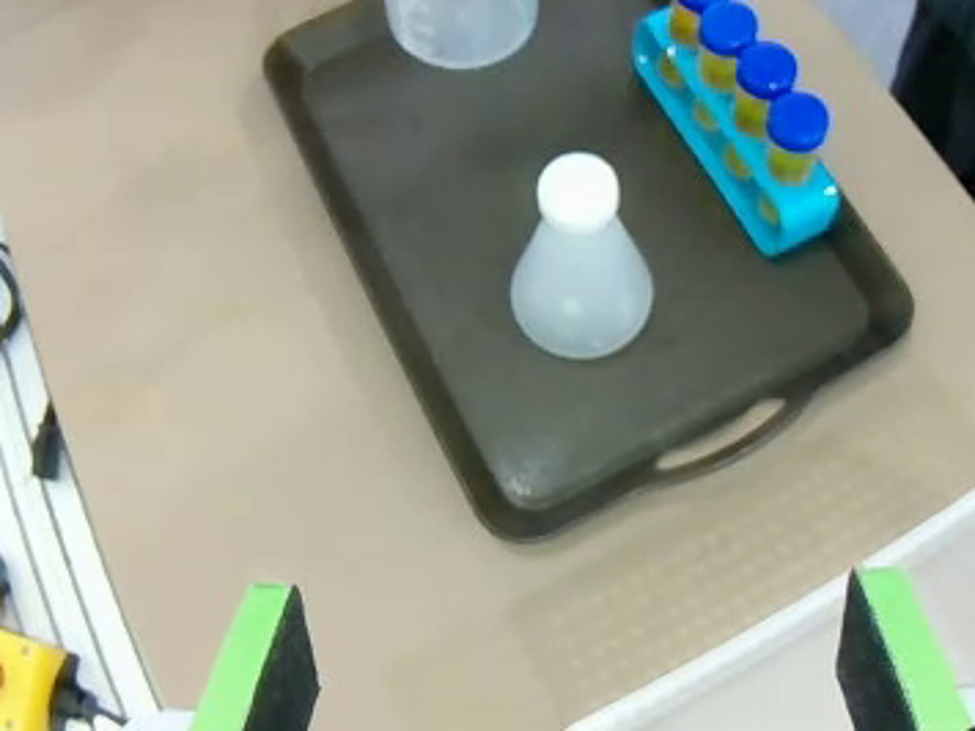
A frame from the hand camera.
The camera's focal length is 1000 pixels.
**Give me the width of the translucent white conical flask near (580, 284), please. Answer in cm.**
about 6.4cm

